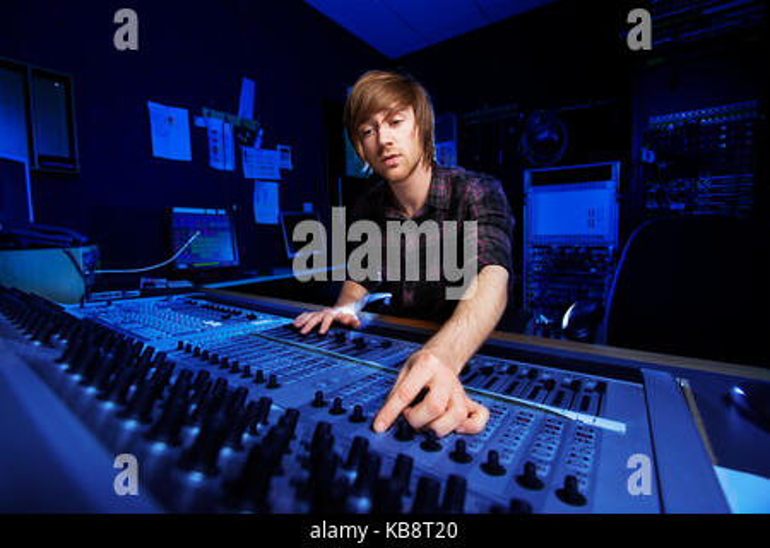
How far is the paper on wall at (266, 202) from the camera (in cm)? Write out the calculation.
Endpoints: (266, 181), (266, 224)
Real size ~ 31.8 cm
Size in pixels = 224 - 181 = 43 px
Focal length ~ 380 px
Distance = focal length * real size / size in pixels = 380 * 31.8 / 43 = 281.0 cm
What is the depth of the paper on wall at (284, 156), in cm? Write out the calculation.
Endpoints: (283, 144), (285, 170)
Real size ~ 19.6 cm
Size in pixels = sqrt((285 - 283)**2 + (170 - 144)**2) = 26 px
Distance = focal length * real size / size in pixels = 380 * 19.6 / 26 = 286.5 cm
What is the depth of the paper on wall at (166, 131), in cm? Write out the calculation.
Endpoints: (167, 105), (171, 160)
Real size ~ 31.4 cm
Size in pixels = sqrt((171 - 167)**2 + (160 - 105)**2) = 55 px
Distance = focal length * real size / size in pixels = 380 * 31.4 / 55 = 216.9 cm
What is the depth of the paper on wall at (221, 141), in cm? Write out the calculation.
Endpoints: (217, 118), (222, 170)
Real size ~ 33.5 cm
Size in pixels = sqrt((222 - 217)**2 + (170 - 118)**2) = 52 px
Distance = focal length * real size / size in pixels = 380 * 33.5 / 52 = 244.8 cm
